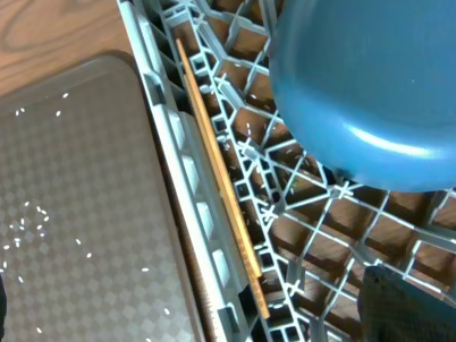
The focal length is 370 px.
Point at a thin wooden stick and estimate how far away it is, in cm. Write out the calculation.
Position in the image: (239, 229)
Edge pixels: (177, 39), (268, 316)
Size in pixels = √((268 − 177)² + (316 − 39)²) = 292 px
True size ≈ 27.6 cm
Depth = focal length × true size / size in pixels = 370 × 27.6 / 292 = 35.0 cm
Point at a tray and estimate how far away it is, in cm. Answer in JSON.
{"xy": [58, 216], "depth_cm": 42.0}
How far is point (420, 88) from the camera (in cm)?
22.4
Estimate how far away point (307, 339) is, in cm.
32.2
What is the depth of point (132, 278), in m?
0.386
